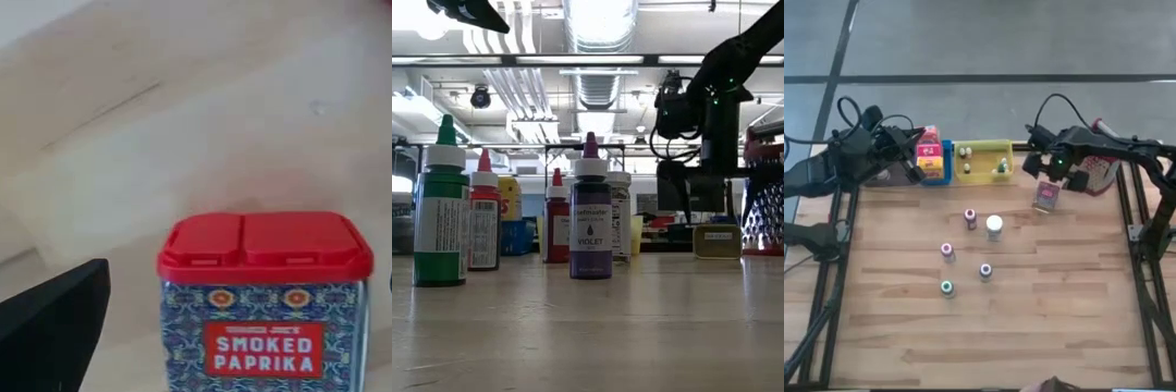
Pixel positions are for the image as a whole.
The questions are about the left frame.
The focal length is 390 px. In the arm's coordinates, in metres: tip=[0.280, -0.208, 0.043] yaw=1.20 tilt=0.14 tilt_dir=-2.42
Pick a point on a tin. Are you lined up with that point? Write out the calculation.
Tin: at (265, 316)
Going straight down, the gripper lands at: (263, 269)
Error right in the image ≈ 0.001 m
Error up in the image ≈ -0.016 m
Image right, in the arm's axes = (cos(yaw), sin(yaw)) = (cos(1.20), sin(1.20)) = (0.362, 0.932)
Image up, in the arm's axes = (-sin(yaw), cos(yaw)) = (-0.932, 0.362)
Move = error right × image right + error up × image up = 0.001 × (0.362, 0.932) + (-0.016) × (-0.932, 0.362) = (0.015, -0.005) m
New position = tip + move = (0.280, -0.208) + (0.015, -0.005) = (0.295, -0.213) m
Length of the move = √(0.015² + (-0.005)²) = 0.016 m
Lined up (within 0.02 m)? 0.016 < 0.02, so yes
